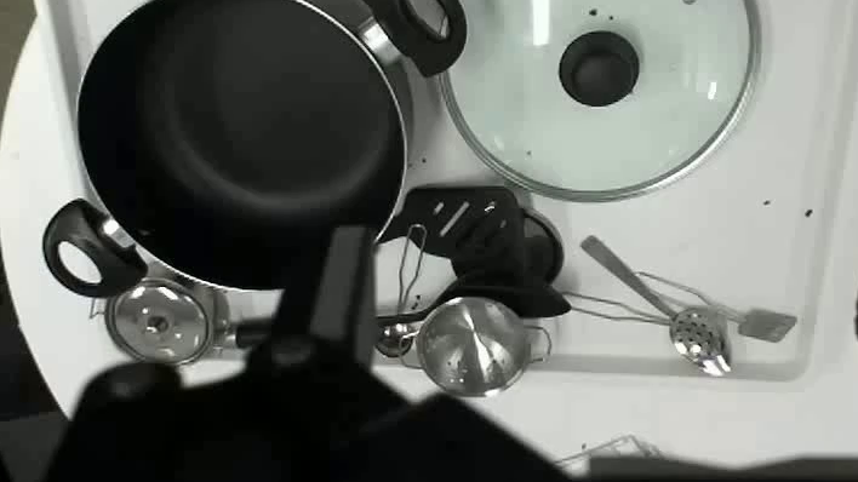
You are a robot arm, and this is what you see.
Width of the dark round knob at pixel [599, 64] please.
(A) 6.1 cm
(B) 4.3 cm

A

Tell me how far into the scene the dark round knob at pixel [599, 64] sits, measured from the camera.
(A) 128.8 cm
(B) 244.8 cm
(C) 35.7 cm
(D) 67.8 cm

D

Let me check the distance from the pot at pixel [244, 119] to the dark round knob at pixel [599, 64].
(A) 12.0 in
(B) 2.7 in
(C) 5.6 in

A

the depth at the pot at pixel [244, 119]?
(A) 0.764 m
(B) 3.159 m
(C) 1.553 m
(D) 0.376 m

A

